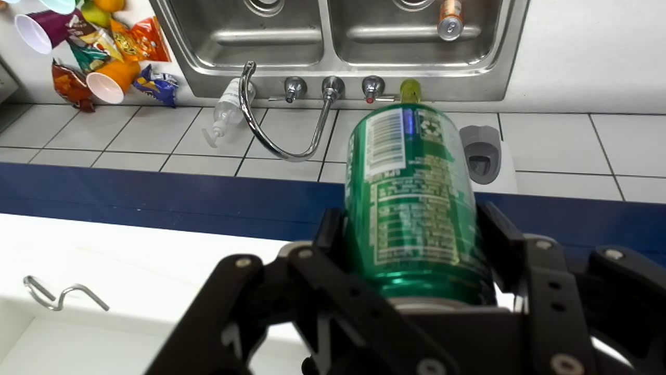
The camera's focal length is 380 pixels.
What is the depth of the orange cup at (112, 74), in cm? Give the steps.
Actual span: about 11.7 cm
Endpoints: (99, 97), (121, 61)
Span in pixels = sqrt((121 - 99)^2 + (97 - 61)^2) = 42 px
Depth = focal length * actual span / span in pixels = 380 * 11.7 / 42 = 105.9 cm
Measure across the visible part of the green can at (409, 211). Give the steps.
Actual span: about 5.0 cm
Endpoints: (346, 225), (473, 197)
Span in pixels = sqrt((473 - 346)^2 + (225 - 197)^2) = 130 px
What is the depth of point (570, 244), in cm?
29.4
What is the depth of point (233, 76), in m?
0.99
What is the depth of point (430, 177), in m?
0.14
